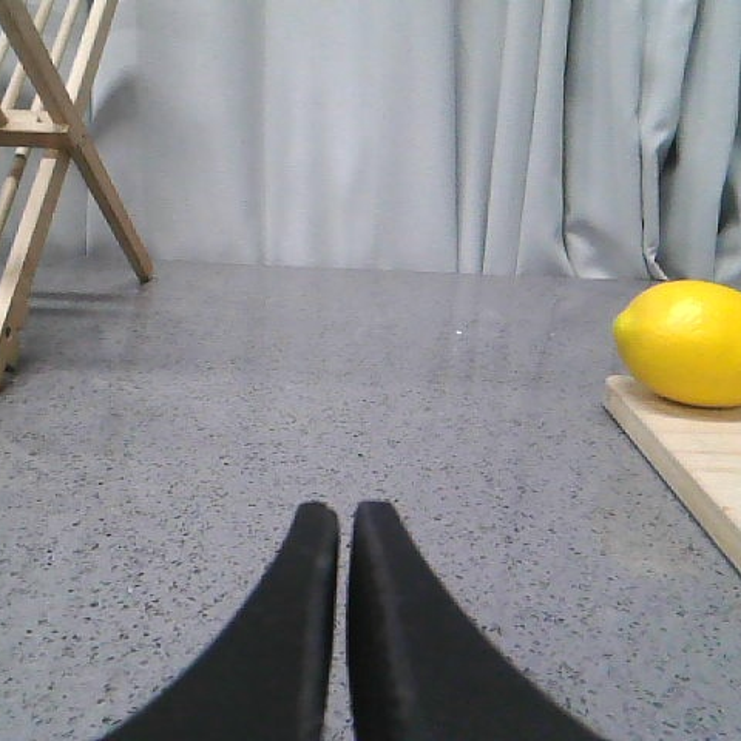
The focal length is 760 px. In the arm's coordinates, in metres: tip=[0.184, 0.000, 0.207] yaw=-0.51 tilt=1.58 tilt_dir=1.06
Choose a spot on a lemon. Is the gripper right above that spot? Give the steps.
Lemon: pixel (697, 340)
Spot straight below the gripper: below the picture
Offset right in the picture ~ 0.176 m
Offset up in the picture ~ 0.249 m
Picture right, in the arm's axes = (cos(yaw), sin(yaw)) = (cos(-0.51), sin(-0.51)) = (0.873, -0.488)
Picture up, in the arm's axes = (-sin(yaw), cos(yaw)) = (0.488, 0.873)
Move = offset right * picture right + offset up * picture up = 0.176 * (0.873, -0.488) + 0.249 * (0.488, 0.873) = (0.275, 0.131) m
Goal = tip + move = (0.184, 0.000) + (0.275, 0.131) = (0.459, 0.131) m
Length of the move = sqrt(0.275**2 + 0.131**2) = 0.305 m
Lined up (within 0.02 m)? 0.305 >= 0.02, so no
